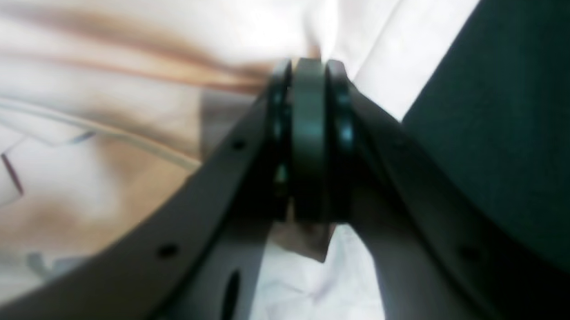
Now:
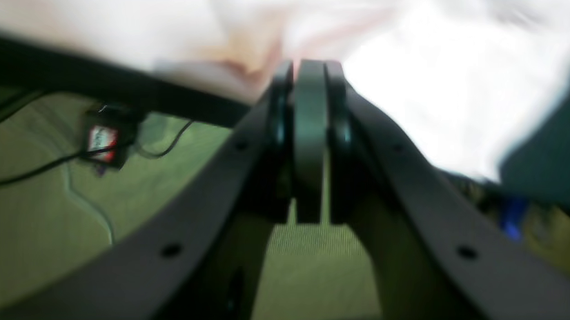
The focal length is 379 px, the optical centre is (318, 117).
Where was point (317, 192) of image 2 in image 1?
on the gripper
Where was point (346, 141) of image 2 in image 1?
on the gripper
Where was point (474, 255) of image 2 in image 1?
on the gripper
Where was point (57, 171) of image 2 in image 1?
hidden
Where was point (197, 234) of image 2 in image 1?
on the gripper
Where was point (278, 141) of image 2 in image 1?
on the gripper
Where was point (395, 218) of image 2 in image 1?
on the gripper
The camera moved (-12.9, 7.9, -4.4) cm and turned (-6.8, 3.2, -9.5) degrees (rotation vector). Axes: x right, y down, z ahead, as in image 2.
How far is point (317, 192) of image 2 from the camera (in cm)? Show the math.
Same point in image 1: it moves with the camera, so can't triangulate
Estimated depth ≈ 9.5 cm
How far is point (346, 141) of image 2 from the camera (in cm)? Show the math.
Same point in image 1: it moves with the camera, so can't triangulate
Estimated depth ≈ 9.1 cm
